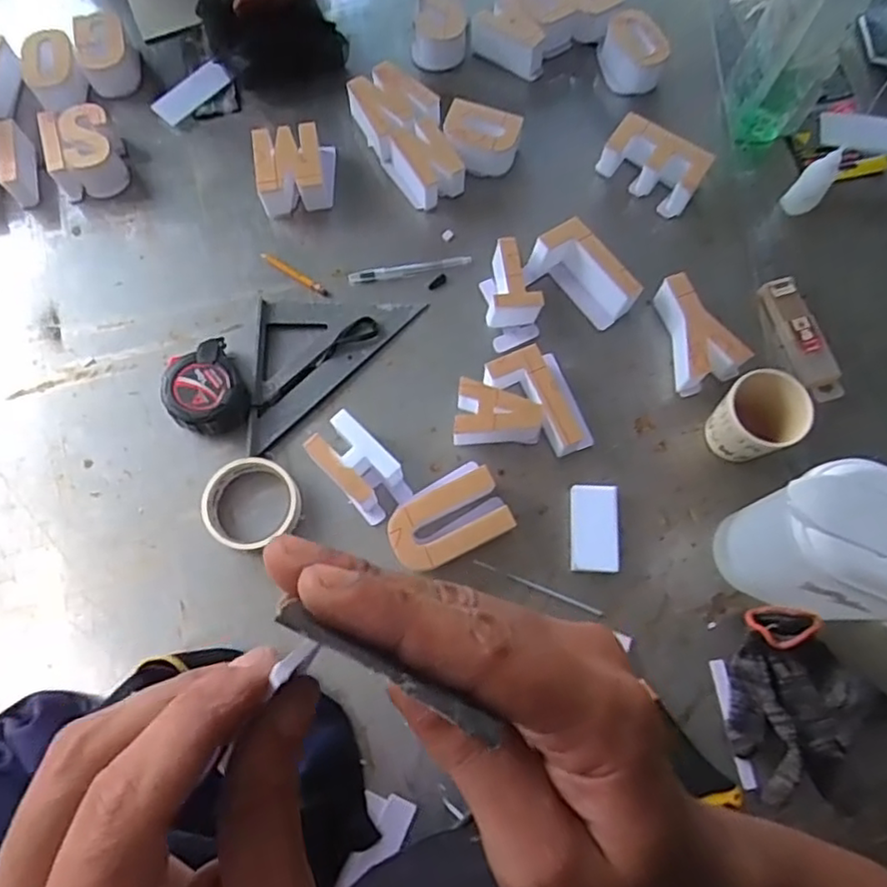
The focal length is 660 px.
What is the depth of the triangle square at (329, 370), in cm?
69.5
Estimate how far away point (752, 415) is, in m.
0.610
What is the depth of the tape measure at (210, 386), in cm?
67.5
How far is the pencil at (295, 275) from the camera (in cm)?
73.3
